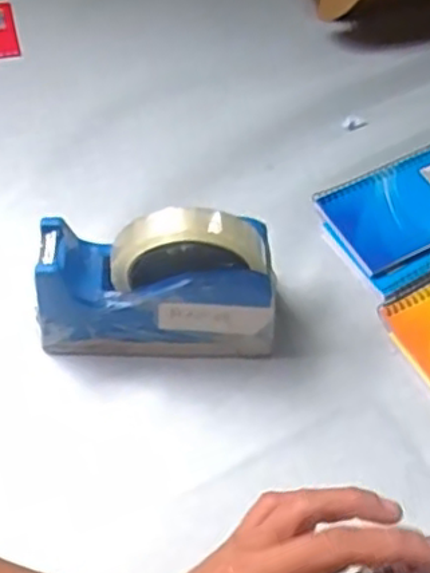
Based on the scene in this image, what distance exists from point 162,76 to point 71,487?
1.229 ft

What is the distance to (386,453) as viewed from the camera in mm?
500

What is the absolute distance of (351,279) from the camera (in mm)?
574

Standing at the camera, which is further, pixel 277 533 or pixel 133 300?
pixel 133 300

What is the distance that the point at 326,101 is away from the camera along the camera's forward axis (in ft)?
2.205

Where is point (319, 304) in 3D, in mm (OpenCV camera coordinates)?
(79, 13, 566)

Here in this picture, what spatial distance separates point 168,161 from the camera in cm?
63.5

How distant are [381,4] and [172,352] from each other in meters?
0.410

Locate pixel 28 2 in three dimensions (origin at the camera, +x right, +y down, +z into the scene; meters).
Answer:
(-0.184, -0.282, 0.757)

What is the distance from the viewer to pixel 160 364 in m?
0.531

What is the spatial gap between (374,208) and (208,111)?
6.81 inches

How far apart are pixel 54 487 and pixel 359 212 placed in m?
0.308

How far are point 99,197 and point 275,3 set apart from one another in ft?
0.997

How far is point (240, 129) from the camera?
2.128 feet

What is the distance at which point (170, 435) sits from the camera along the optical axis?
0.501 metres

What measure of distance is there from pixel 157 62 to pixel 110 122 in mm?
86

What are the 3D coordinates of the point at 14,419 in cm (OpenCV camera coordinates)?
(-13.3, 8.9, 51.5)

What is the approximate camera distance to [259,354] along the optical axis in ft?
1.751

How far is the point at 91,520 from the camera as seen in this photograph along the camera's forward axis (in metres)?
0.476

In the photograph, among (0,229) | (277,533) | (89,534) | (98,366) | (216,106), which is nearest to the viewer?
(277,533)

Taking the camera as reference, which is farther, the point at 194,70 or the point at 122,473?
the point at 194,70

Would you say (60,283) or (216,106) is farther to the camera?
(216,106)

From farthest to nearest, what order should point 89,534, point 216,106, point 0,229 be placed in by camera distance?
point 216,106 > point 0,229 > point 89,534
